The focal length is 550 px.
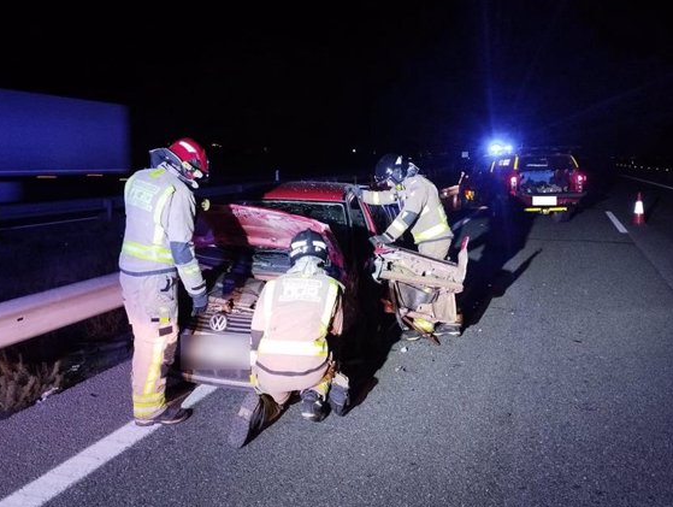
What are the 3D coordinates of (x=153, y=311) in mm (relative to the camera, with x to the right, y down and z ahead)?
(-1261, 398, 3745)

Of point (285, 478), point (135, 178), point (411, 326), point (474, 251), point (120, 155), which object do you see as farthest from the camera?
point (120, 155)

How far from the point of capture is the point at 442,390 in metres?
4.42

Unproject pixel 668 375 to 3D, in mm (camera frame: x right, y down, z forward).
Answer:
(2790, 1022, 4794)

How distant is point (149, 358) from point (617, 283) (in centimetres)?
673

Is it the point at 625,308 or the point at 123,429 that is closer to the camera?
the point at 123,429

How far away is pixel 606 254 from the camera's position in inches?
399

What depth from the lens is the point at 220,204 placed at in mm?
4633

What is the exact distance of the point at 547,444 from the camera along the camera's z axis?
11.9 ft

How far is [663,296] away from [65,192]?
1664 cm

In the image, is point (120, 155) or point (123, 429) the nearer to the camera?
point (123, 429)

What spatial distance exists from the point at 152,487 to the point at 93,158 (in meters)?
17.9

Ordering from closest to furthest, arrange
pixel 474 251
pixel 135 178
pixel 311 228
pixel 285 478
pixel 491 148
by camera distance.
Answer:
pixel 285 478 < pixel 135 178 < pixel 311 228 < pixel 474 251 < pixel 491 148

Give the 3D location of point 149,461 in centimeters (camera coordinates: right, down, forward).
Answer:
(-112, 124, 326)

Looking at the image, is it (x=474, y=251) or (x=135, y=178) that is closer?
(x=135, y=178)

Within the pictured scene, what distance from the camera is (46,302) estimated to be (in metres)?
3.97

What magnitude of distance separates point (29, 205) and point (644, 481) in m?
13.4

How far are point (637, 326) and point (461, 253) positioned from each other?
231 centimetres

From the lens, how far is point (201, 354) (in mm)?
3928

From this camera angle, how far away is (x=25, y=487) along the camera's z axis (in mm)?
2953

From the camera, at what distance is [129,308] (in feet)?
12.6

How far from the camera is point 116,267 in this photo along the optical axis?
9.29 metres

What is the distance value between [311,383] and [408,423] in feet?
2.53
